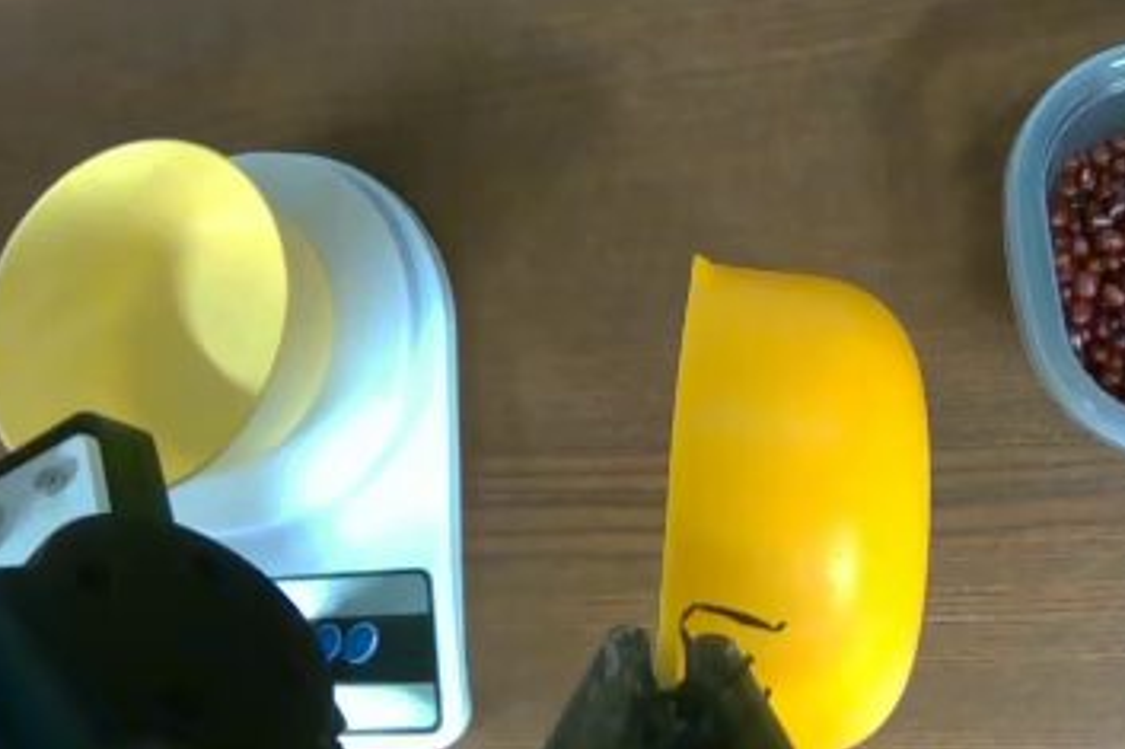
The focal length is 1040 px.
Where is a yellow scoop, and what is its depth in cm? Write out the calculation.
Location: (798, 470)
Edge pixels: (671, 500), (925, 519)
Span in the image = √((925 - 671)² + (519 - 500)²) = 255 px
Actual span ≈ 2.9 cm
Distance from the camera = focal length · actual span / span in the image = 1040 · 2.9 / 255 = 11.8 cm
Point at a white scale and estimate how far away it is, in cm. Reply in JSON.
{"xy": [339, 511], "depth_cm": 36.8}
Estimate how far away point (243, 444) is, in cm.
32.7
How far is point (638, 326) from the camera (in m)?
0.381
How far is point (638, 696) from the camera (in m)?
0.078
